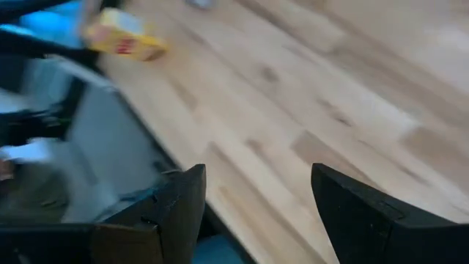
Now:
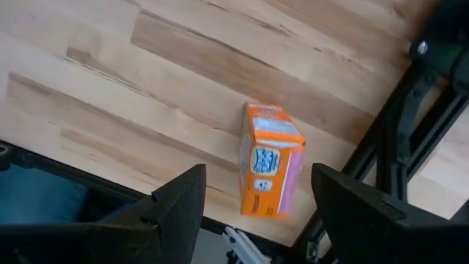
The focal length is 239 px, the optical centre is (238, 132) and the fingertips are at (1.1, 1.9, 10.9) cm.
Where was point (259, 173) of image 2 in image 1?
out of view
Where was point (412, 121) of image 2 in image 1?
out of view
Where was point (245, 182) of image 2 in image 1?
out of view
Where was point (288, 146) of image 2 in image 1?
out of view
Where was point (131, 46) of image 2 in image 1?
[288, 150]
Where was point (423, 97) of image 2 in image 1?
out of view
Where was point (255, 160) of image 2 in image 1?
out of view
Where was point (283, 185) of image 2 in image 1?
out of view
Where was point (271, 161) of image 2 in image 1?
out of view
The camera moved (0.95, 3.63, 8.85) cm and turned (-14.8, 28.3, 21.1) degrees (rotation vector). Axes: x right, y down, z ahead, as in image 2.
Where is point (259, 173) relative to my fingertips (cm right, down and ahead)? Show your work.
Match in image 1: out of view, so can't triangulate
Depth by eye: about 18.0 cm
Right of the camera = (x - centre x) * depth / focal length = (259 - 238) * 18.0 / 239 = 1.6 cm
Down from the camera = (y - centre y) * depth / focal length = (173 - 132) * 18.0 / 239 = 3.1 cm
Offset = (right, down, depth) - fingertips = (1.6, 3.1, 18.0) - (1.1, 1.9, 10.9) = (0.5, 1.2, 7.1) cm
Between the fingers? no
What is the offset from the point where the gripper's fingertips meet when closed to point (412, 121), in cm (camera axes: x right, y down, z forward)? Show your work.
Match in image 1: out of view, so can't triangulate
Depth by eye: about 25.9 cm
Right of the camera: about 19.1 cm
Down from the camera: about -1.2 cm
Offset = (right, down, depth) - fingertips = (19.1, -1.2, 25.9) - (1.1, 1.9, 10.9) = (18.0, -3.1, 15.0) cm
Between the fingers? no
